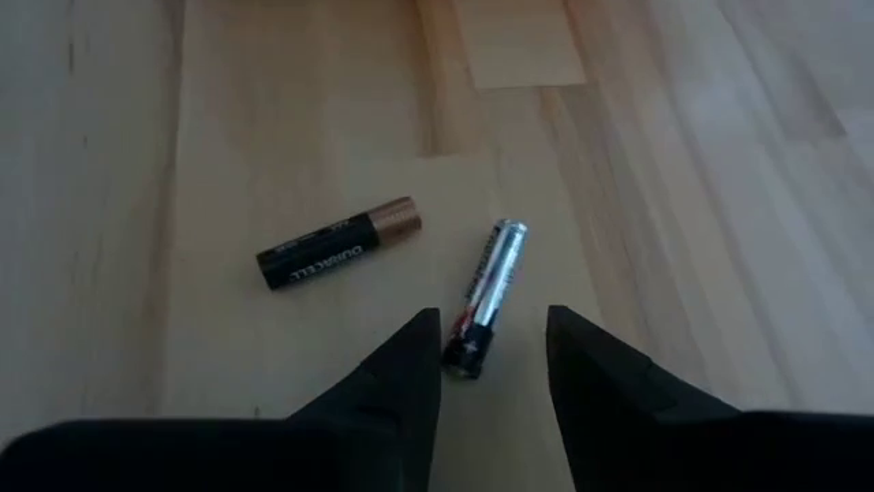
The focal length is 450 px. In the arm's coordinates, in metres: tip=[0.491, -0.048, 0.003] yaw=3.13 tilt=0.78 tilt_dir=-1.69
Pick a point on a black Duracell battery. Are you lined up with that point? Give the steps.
Black Duracell battery: pixel (314, 253)
Going straight down, the gripper lands at: (479, 327)
Error right in the image ≈ -0.042 m
Error up in the image ≈ 0.018 m
Image right, in the arm's axes = (cos(yaw), sin(yaw)) = (cos(3.13), sin(3.13)) = (-1.000, 0.012)
Image up, in the arm's axes = (-sin(yaw), cos(yaw)) = (-0.012, -1.000)
Move = error right × image right + error up × image up = -0.042 × (-1.000, 0.012) + 0.018 × (-0.012, -1.000) = (0.042, -0.019) m
Goal = tip + move = (0.491, -0.048) + (0.042, -0.019) = (0.533, -0.067) m
Length of the move = √(0.042² + (-0.019)²) = 0.046 m
Lined up (within 0.02 m)? 0.046 ≥ 0.02, so no
